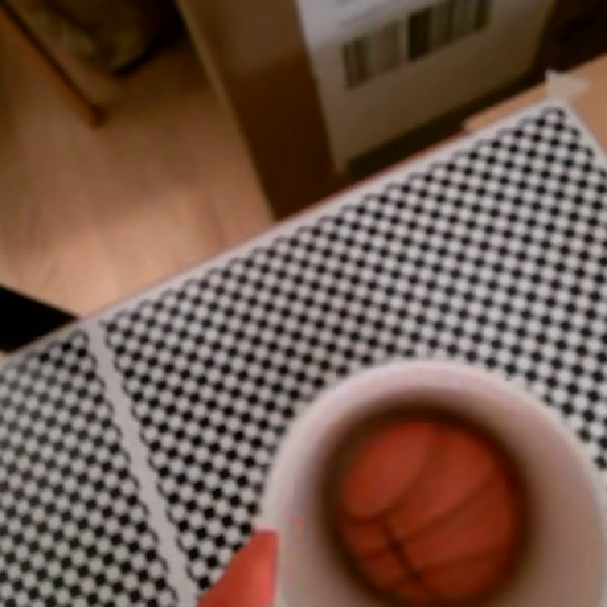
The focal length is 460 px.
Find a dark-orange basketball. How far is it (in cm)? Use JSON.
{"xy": [430, 509], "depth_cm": 16.6}
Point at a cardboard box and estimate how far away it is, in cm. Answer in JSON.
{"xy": [415, 52], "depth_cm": 34.9}
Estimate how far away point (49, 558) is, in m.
0.216
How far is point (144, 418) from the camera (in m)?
0.226
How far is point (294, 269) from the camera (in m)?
0.235
